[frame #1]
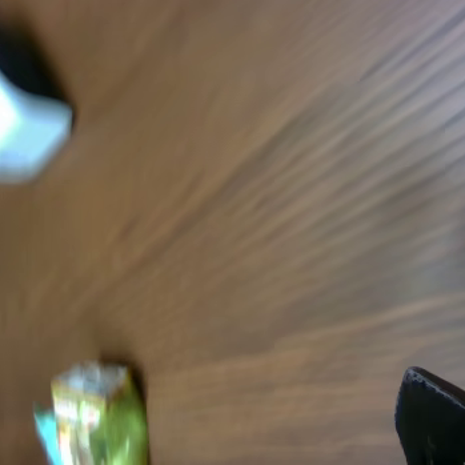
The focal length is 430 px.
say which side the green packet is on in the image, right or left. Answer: left
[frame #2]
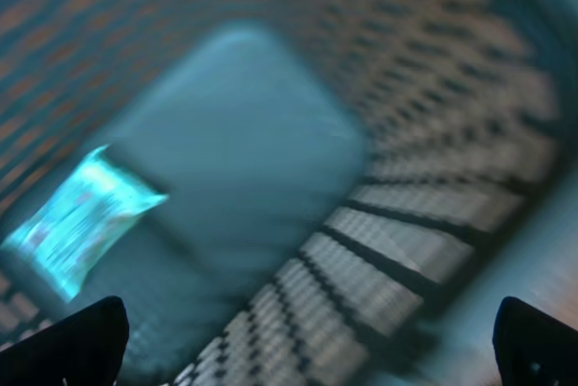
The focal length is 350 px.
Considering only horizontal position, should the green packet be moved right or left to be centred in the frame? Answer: right
